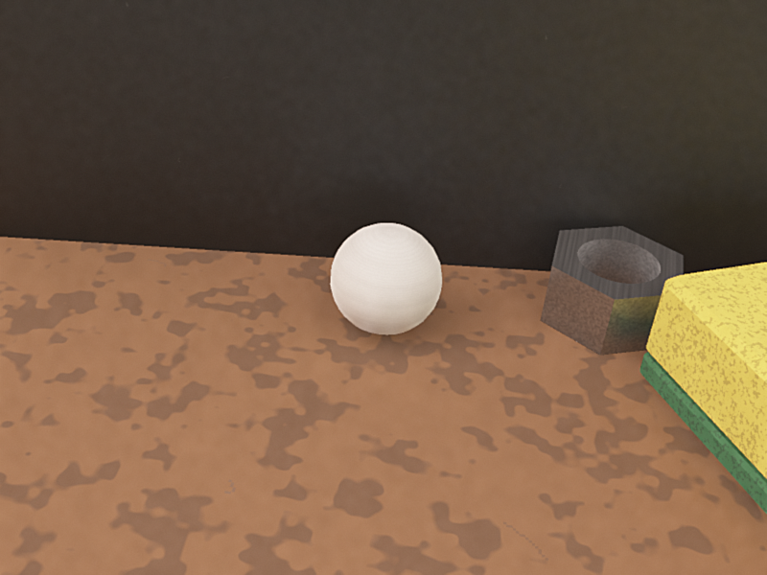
the ball at (385, 279) width across (m)	0.026
line length the nut at (602, 301) to the ball at (385, 279) (m)	0.054
measured depth of the ball at (385, 279) (m)	0.229
